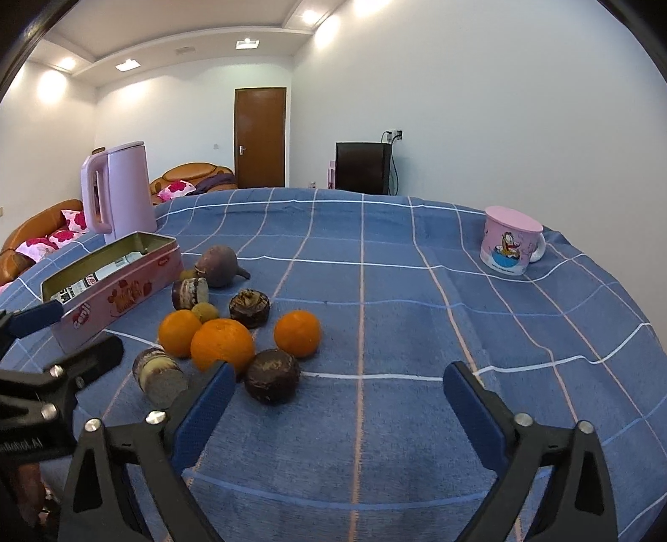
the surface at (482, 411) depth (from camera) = 0.07 m
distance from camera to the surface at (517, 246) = 0.31 m
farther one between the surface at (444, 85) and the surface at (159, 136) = the surface at (159, 136)
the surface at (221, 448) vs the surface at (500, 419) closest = the surface at (500, 419)
